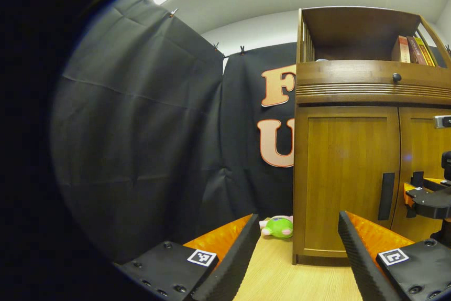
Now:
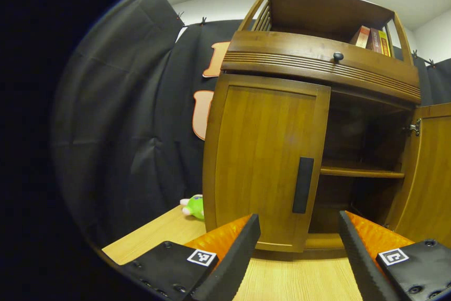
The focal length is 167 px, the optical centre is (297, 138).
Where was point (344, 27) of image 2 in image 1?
[381, 38]
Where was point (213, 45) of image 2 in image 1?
[263, 74]
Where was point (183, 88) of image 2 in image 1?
[243, 119]
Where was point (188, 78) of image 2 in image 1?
[247, 108]
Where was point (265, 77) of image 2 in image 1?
[339, 106]
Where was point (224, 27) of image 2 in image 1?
[266, 54]
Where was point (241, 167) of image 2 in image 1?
[330, 188]
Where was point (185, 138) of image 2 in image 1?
[254, 166]
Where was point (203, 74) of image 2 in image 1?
[262, 103]
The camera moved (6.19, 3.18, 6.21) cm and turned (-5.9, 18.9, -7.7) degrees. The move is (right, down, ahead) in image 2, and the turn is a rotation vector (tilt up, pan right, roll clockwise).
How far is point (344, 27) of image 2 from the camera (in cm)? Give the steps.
Match in image 1: (381, 38)
Lens distortion: too large to triangulate
Depth by eye ≈ 70.2 cm
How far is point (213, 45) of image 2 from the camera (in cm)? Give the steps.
Match in image 1: (263, 74)
Lens distortion: too large to triangulate
Depth by eye ≈ 85.8 cm
